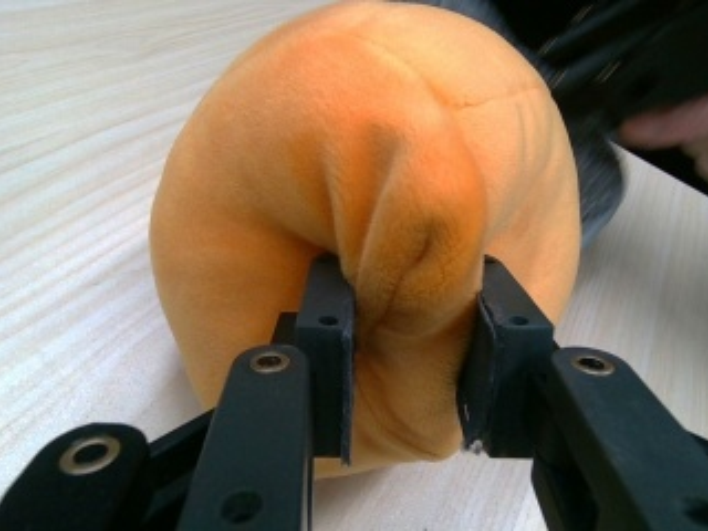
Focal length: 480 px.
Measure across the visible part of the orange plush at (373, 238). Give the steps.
Real span ≈ 6.6 cm
Endpoints: (201, 104), (473, 316)
Span in the image = √((473 - 201)² + (316 - 104)²) = 345 px
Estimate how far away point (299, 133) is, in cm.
8.0
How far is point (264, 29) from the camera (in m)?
0.336
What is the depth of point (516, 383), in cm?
7.6
